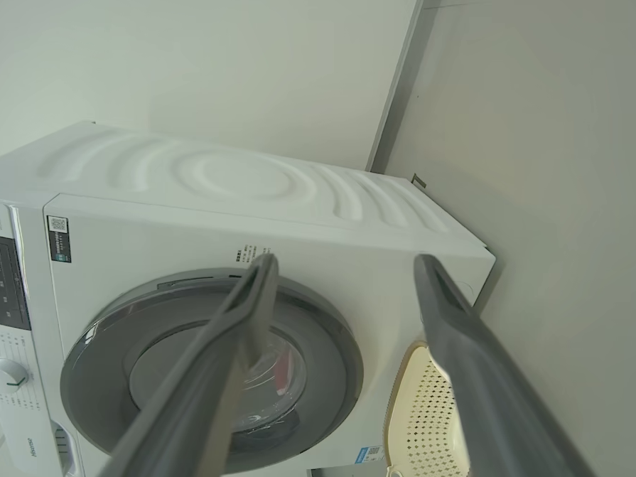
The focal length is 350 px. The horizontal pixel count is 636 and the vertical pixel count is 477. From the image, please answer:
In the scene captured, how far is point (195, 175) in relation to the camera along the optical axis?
1.959 ft

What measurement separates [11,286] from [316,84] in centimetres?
77.1

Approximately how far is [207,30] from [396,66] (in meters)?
0.47

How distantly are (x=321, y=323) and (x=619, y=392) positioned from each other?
1.232 ft

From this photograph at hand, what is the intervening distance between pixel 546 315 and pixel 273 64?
813 mm

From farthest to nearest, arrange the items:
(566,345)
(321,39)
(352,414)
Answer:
(321,39) → (352,414) → (566,345)

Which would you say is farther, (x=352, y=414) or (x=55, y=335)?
(x=352, y=414)

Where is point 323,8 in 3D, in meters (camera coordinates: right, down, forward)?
(0.012, -0.549, 0.861)

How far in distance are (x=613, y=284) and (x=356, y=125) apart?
0.73 meters

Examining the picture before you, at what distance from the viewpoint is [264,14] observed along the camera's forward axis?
0.85m

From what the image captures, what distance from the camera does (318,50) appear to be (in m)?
0.90

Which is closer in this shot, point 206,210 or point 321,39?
point 206,210

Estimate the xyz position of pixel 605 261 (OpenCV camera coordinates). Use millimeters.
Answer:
(374, 30, 434)

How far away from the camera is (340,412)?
58.9cm

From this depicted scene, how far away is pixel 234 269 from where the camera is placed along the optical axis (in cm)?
48.9

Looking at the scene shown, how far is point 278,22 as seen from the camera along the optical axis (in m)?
0.86

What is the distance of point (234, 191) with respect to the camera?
22.97 inches

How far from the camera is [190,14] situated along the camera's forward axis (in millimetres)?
831

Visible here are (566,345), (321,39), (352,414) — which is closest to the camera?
(566,345)

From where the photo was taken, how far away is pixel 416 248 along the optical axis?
525 mm

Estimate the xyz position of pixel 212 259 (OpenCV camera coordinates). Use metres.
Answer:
(-0.145, 0.029, 0.482)

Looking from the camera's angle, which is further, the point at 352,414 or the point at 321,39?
the point at 321,39

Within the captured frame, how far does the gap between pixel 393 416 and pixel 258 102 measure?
80.0cm
